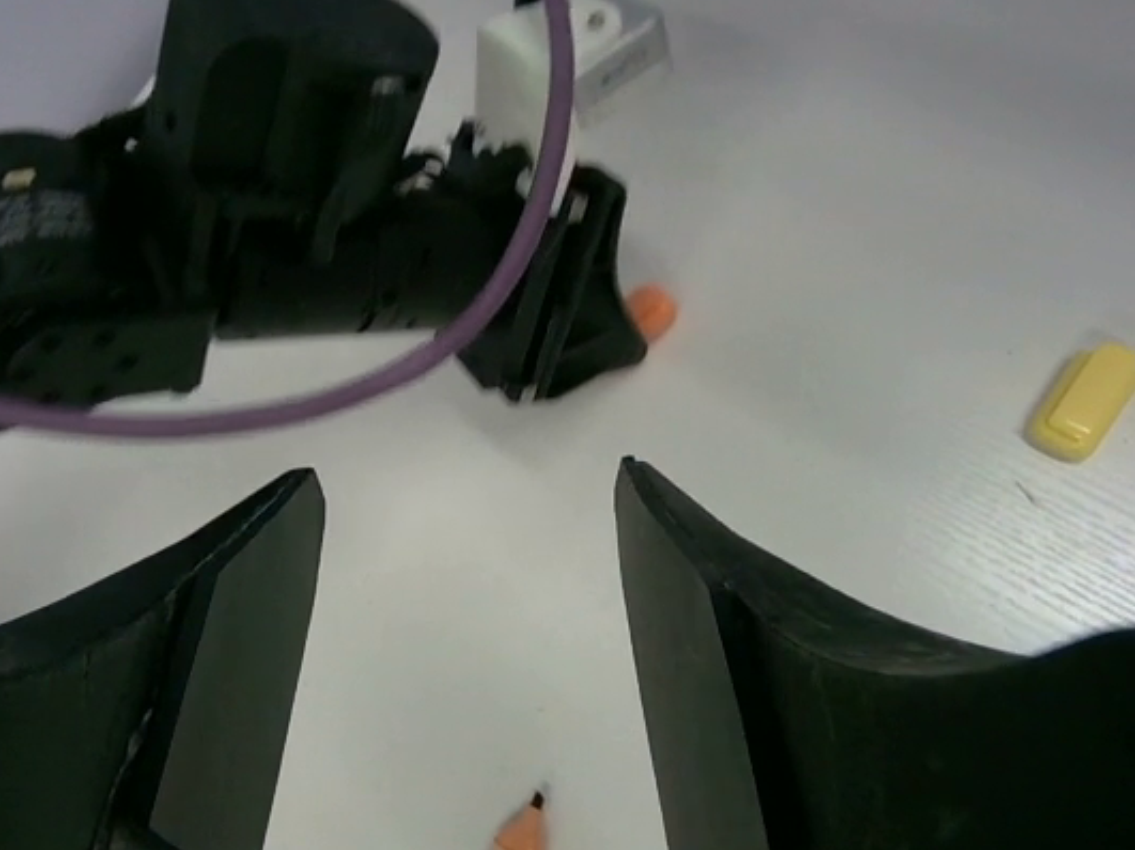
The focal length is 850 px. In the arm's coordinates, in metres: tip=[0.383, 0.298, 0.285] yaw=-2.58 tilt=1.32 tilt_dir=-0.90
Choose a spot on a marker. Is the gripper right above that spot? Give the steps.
Marker: at (520, 846)
Spot straight below the gripper: (718, 641)
Offset right in the picture ≈ -0.091 m
Offset up in the picture ≈ -0.080 m
Picture right, in the arm's axes = (cos(yaw), sin(yaw)) = (cos(-2.58), sin(-2.58)) = (-0.846, -0.533)
Picture up, in the arm's axes = (-sin(yaw), cos(yaw)) = (0.533, -0.846)
Move = offset right × picture right + offset up × picture up = -0.091 × (-0.846, -0.533) + (-0.080) × (0.533, -0.846) = (0.034, 0.116) m
Target = tip + move = (0.383, 0.298) + (0.034, 0.116) = (0.417, 0.414) m
Length of the move = √(0.034² + 0.116²) = 0.121 m
Lined up (within 0.02 m)? 0.121 ≥ 0.02, so no
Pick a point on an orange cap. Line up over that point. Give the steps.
Orange cap: at (652, 308)
Spot straight below the gripper: (718, 641)
Offset right in the picture ≈ -0.013 m
Offset up in the picture ≈ 0.158 m
Picture right, in the arm's axes = (cos(yaw), sin(yaw)) = (cos(-2.58), sin(-2.58)) = (-0.846, -0.533)
Picture up, in the arm's axes = (-sin(yaw), cos(yaw)) = (0.533, -0.846)
Move = offset right × picture right + offset up × picture up = -0.013 × (-0.846, -0.533) + 0.158 × (0.533, -0.846) = (0.095, -0.127) m
Target = tip + move = (0.383, 0.298) + (0.095, -0.127) = (0.478, 0.171) m
Length of the move = √(0.095² + (-0.127)²) = 0.159 m
Lined up already (within 0.02 m)? 0.159 ≥ 0.02, so no
